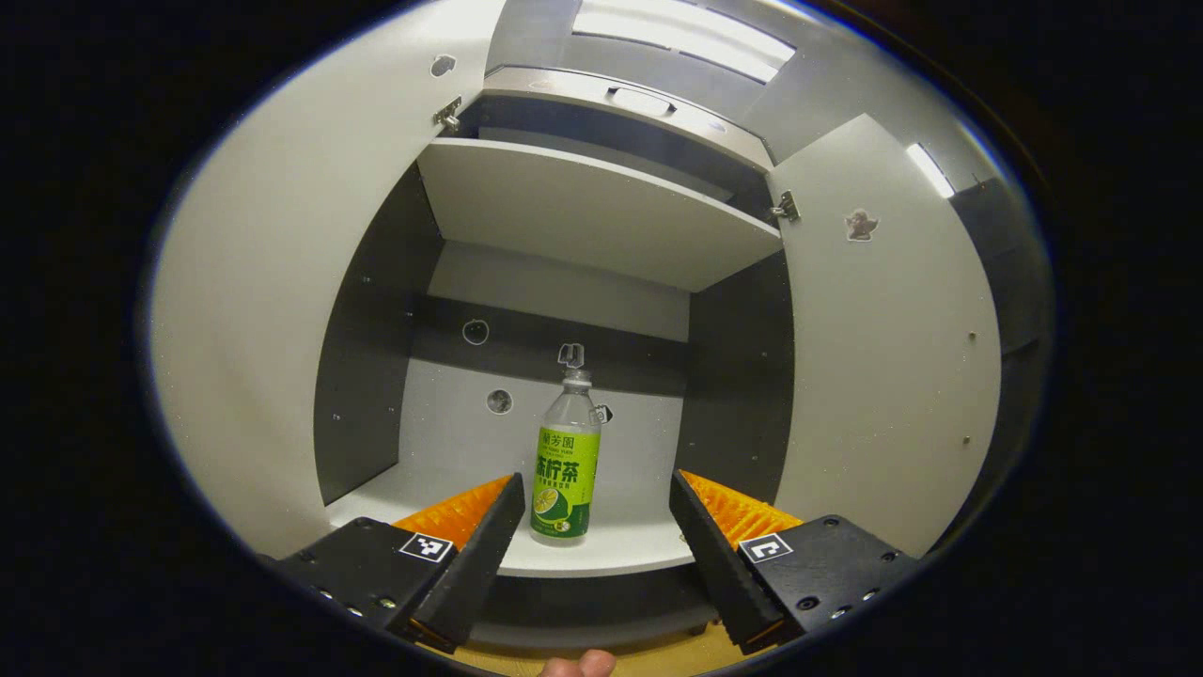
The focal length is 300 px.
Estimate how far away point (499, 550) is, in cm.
9.3
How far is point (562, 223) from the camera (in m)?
0.39
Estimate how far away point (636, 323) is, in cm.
52.5
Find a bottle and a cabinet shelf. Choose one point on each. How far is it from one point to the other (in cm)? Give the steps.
Bottle: at (564, 470), depth ≈ 25.2 cm
Cabinet shelf: at (619, 555), depth ≈ 23.6 cm
Offset across the image ≈ 12.6 cm
Depth offset = 25.2 - 23.6 = 1.6 cm
Straight-line distance = sqrt(offset across the image^2 + depth offset^2) = sqrt(12.6^2 + 1.6^2) = 12.7 cm
